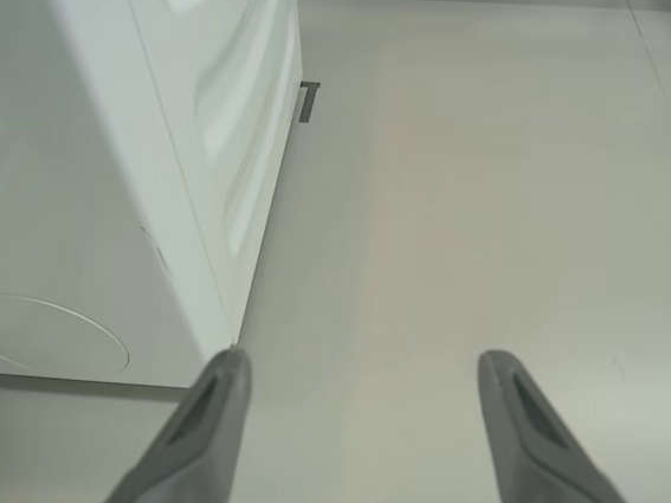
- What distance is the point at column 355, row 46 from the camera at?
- 88.8 centimeters
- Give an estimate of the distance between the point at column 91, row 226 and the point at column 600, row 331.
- 42.8 centimeters
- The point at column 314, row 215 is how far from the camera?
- 63.4 centimeters
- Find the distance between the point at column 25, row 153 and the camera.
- 28.4 centimeters
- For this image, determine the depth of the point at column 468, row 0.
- 98.1 centimeters
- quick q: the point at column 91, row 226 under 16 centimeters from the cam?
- No
